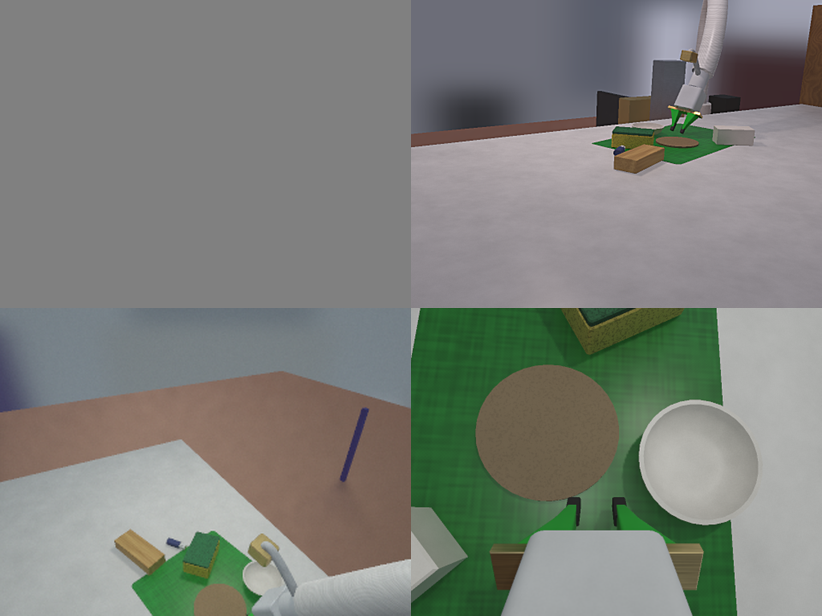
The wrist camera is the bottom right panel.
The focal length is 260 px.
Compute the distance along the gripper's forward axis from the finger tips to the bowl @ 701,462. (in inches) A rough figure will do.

About 1 inch

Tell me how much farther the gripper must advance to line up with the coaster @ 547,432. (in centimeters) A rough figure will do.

About 3 centimeters

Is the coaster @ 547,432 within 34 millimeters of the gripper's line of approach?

No

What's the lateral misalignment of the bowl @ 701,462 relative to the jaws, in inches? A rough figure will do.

Right 3 inches

